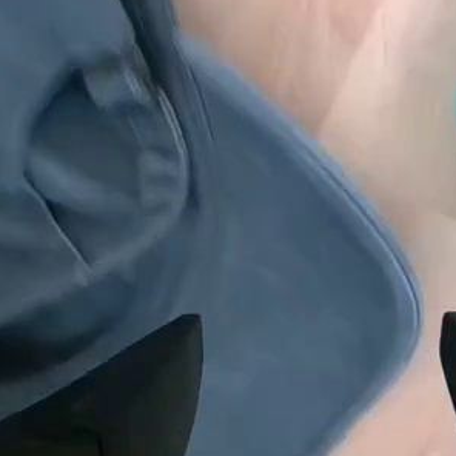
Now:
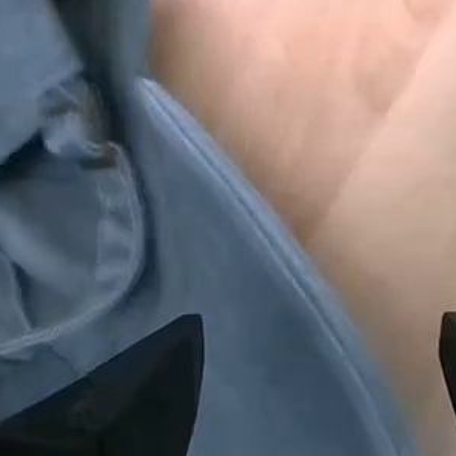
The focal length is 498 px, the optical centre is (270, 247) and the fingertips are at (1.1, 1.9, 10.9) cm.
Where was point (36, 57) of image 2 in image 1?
[79, 20]
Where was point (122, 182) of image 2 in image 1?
[171, 122]
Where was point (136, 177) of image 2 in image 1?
[176, 116]
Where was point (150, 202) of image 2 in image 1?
[186, 133]
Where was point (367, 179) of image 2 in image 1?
[351, 98]
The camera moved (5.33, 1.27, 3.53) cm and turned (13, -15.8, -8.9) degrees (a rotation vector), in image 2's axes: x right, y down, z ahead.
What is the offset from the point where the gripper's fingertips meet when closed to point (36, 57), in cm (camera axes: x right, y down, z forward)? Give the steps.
In image 1: (79, 20)
Lens distortion: small
With the camera's turn undone = (79, 20) rotated by (-13, 15.8, 8.9) degrees = (257, 141)
Disparity in x = 257 - 36 = 221 px
Pixels from centre = 257 - 270 = -13 px
Depth = (focal length * move right - pixels from centre * move ahead) / disparity = (498 * 5.33 - (-13) * 3.53) / 221 = (2654.34 - (-45.89)) / 221 = 2700.23 / 221 = 12.2 cm
Right of the camera = (x - centre x) * depth / focal length = (36 - 270) * 12.2 / 498 = -5.7 cm
Down from the camera = (y - centre y) * depth / focal length = (57 - 247) * 12.2 / 498 = -4.7 cm
From the fingertips = (right, down, depth) - fingertips = (-5.7, -4.7, 12.2) - (1.1, 1.9, 10.9) = (-6.8, -6.6, 1.3) cm
Would the fingertips close on that exact spot? no
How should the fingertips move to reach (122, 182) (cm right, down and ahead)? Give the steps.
In image 1: (171, 122)
Lens distortion: small
With the camera's turn undone = (171, 122) rotated by (-13, 15.8, 8.9) degrees = (322, 236)
Disparity in x = 322 - 122 = 200 px
Pixels from centre = 322 - 270 = 52 px
Depth = (focal length * move right - pixels from centre * move ahead) / disparity = (498 * 5.33 - 52 * 3.53) / 200 = (2654.34 - 183.56) / 200 = 2470.78 / 200 = 12.4 cm
Right of the camera = (x - centre x) * depth / focal length = (122 - 270) * 12.4 / 498 = -3.7 cm
Down from the camera = (y - centre y) * depth / focal length = (182 - 247) * 12.4 / 498 = -1.6 cm
From the fingertips = (right, down, depth) - fingertips = (-3.7, -1.6, 12.4) - (1.1, 1.9, 10.9) = (-4.8, -3.5, 1.5) cm
Would the fingertips close on that exact spot? no
